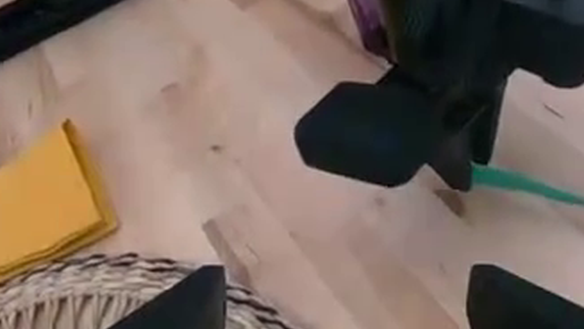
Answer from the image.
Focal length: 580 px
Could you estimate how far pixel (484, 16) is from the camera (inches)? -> 9.9
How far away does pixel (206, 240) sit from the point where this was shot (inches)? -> 14.7
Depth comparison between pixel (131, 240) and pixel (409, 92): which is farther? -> pixel (131, 240)
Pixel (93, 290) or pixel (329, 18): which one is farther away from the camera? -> pixel (329, 18)
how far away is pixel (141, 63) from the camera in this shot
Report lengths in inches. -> 20.7
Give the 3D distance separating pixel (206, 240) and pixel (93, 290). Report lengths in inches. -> 3.0
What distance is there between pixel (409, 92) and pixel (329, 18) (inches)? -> 10.0
